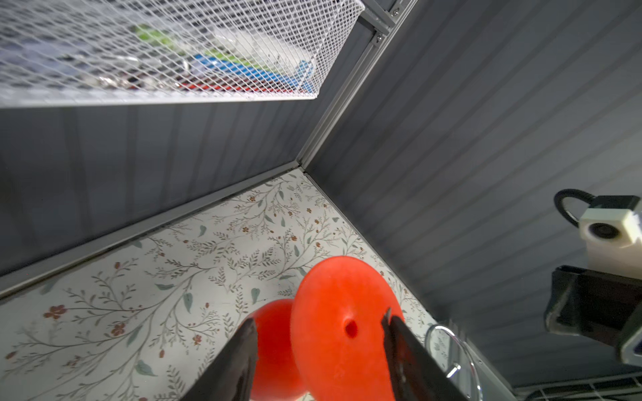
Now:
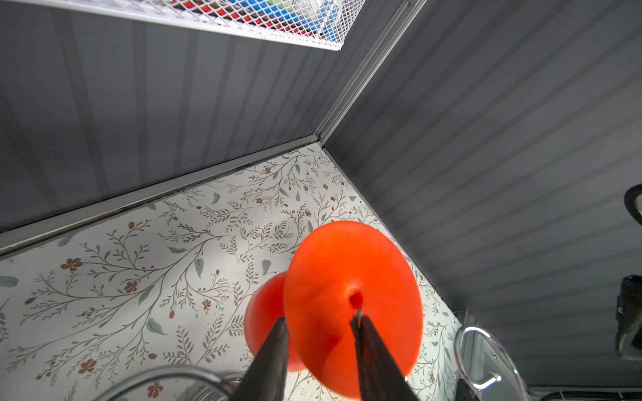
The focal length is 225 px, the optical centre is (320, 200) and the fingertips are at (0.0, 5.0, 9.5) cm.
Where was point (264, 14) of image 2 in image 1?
[249, 81]
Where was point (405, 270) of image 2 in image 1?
[390, 294]
